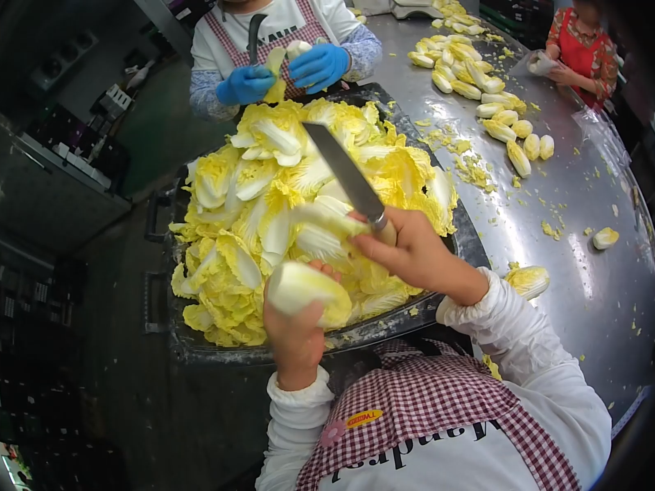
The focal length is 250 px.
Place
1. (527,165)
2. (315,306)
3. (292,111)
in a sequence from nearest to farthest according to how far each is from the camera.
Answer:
(315,306), (292,111), (527,165)

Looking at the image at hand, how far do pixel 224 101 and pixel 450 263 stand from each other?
0.49 metres

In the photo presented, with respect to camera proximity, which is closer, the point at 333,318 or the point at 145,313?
the point at 333,318

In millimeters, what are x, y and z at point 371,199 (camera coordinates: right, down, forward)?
(39, -40, 216)

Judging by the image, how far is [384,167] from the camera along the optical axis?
14.94 inches

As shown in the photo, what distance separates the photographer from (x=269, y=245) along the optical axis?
0.42m

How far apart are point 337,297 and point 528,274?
1.387ft

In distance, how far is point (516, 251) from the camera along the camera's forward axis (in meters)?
0.47

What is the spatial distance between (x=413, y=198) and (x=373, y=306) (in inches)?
7.18

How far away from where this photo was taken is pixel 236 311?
16.97 inches

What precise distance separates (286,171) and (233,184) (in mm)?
108

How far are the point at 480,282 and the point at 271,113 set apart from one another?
44.2 cm

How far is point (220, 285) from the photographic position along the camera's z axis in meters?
0.43

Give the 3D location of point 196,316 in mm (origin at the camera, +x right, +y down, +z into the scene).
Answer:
(-277, 157, 477)

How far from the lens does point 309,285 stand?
255 millimetres

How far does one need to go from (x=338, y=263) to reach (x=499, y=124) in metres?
0.61

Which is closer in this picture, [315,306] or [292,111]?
[315,306]

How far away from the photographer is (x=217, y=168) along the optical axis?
0.49 meters

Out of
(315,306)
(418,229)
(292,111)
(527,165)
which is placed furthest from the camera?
(527,165)

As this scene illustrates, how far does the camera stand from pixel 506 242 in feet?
1.60

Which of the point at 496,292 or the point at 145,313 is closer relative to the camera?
the point at 496,292

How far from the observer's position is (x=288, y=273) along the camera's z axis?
0.25 m

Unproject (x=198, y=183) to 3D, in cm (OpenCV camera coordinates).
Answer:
(-26.3, -13.0, 45.9)
